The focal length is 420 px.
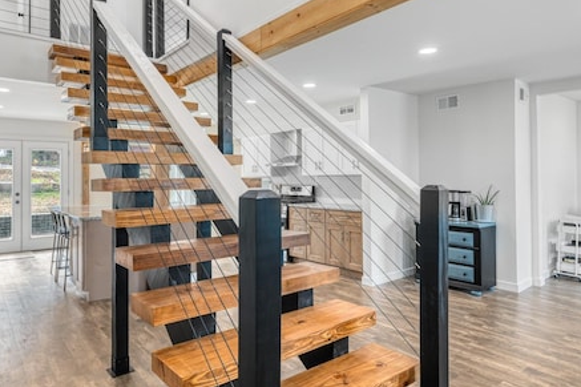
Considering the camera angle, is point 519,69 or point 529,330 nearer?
point 529,330

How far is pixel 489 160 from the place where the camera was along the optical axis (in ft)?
16.6

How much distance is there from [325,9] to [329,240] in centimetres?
370

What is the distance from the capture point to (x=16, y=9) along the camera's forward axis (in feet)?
22.7

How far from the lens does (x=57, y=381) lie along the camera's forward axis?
8.52ft

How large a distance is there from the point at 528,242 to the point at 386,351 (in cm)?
392

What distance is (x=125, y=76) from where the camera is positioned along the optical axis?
384 centimetres

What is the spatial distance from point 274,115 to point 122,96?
3.76 m

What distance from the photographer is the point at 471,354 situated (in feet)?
10.2

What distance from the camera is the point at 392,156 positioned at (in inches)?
215

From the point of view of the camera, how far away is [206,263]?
7.86 ft

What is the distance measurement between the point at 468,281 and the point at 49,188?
23.3 ft

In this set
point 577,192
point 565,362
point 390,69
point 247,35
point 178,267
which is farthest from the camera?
point 577,192

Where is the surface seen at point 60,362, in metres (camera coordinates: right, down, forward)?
(-1.63, 1.19, 2.86)

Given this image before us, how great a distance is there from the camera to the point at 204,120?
11.5 ft

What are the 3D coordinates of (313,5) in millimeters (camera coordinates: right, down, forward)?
(153, -1321, 2932)

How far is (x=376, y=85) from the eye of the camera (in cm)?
515

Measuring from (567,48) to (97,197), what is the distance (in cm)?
691

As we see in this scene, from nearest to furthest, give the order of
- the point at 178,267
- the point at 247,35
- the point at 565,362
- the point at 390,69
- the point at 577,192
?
the point at 178,267
the point at 565,362
the point at 247,35
the point at 390,69
the point at 577,192

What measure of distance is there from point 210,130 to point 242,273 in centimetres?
637

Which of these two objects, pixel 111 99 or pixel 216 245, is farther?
pixel 111 99

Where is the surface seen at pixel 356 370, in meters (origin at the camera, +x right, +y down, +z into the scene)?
(0.27, 0.73, 1.76)

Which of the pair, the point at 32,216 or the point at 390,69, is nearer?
the point at 390,69
